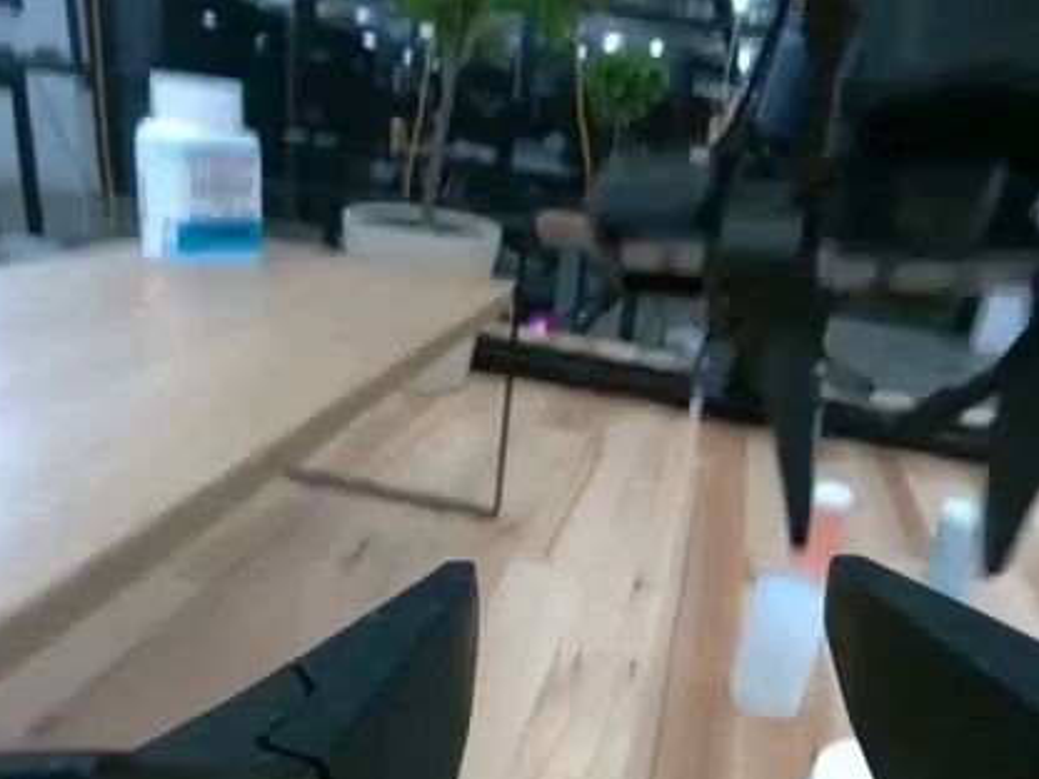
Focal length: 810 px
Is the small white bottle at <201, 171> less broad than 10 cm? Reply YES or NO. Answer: YES
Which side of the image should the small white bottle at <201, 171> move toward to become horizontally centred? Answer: right
